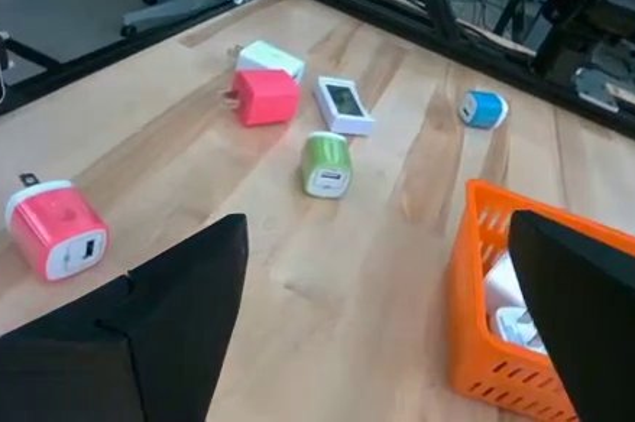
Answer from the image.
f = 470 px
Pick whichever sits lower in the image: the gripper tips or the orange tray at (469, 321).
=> The orange tray at (469, 321).
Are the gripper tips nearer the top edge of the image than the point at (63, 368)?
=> Yes.
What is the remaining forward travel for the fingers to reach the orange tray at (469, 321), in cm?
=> 8.0cm.
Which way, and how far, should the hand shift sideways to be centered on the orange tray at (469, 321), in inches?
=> 1.8in to the right.
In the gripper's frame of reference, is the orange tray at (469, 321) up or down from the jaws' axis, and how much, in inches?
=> 3.6in down.
